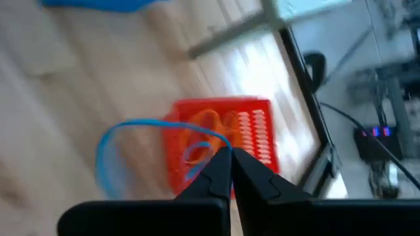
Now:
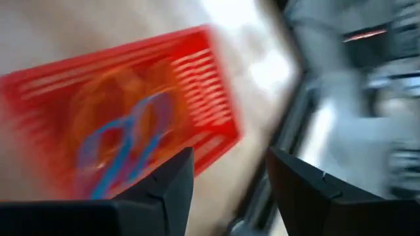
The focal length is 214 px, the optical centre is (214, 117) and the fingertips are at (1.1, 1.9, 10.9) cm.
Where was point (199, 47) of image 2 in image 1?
[256, 107]
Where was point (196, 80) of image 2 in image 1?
[251, 128]
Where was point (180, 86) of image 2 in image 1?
[240, 129]
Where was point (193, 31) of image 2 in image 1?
[254, 98]
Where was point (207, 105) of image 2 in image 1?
[255, 147]
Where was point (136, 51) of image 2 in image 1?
[221, 102]
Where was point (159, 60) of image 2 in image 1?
[231, 110]
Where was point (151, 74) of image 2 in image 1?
[225, 118]
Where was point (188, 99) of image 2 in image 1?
[244, 140]
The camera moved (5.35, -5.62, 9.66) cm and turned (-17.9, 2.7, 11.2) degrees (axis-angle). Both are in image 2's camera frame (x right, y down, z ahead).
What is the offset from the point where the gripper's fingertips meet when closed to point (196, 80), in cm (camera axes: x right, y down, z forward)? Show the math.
Match in image 1: (251, 128)
Lens distortion: small
Without the rotation = (251, 128) rotated by (17.9, -2.7, -11.2) degrees = (237, 54)
Disparity in x = 237 - 196 = 41 px
Pixels from centre = 237 - 214 = 23 px
Depth = (focal length * move right - pixels from centre * move ahead) / disparity = (214 * 5.35 - 23 * 9.66) / 41 = (1144.9 - 222.18) / 41 = 922.72 / 41 = 22.5 cm
Right of the camera = (x - centre x) * depth / focal length = (196 - 214) * 22.5 / 214 = -1.9 cm
Down from the camera = (y - centre y) * depth / focal length = (80 - 117) * 22.5 / 214 = -3.9 cm
Offset = (right, down, depth) - fingertips = (-1.9, -3.9, 22.5) - (1.1, 1.9, 10.9) = (-3.0, -5.8, 11.6) cm
Would closing now pinch that exact spot? no
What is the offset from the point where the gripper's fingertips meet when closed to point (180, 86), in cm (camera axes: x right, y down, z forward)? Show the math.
Match in image 1: (240, 129)
Lens distortion: small
Without the rotation = (240, 129) rotated by (17.9, -2.7, -11.2) degrees = (226, 57)
Disparity in x = 226 - 180 = 46 px
Pixels from centre = 226 - 214 = 12 px
Depth = (focal length * move right - pixels from centre * move ahead) / disparity = (214 * 5.35 - 12 * 9.66) / 46 = (1144.9 - 115.92) / 46 = 1028.98 / 46 = 22.4 cm
Right of the camera = (x - centre x) * depth / focal length = (180 - 214) * 22.4 / 214 = -3.6 cm
Down from the camera = (y - centre y) * depth / focal length = (86 - 117) * 22.4 / 214 = -3.2 cm
Offset = (right, down, depth) - fingertips = (-3.6, -3.2, 22.4) - (1.1, 1.9, 10.9) = (-4.7, -5.1, 11.5) cm
Would closing now pinch that exact spot? no
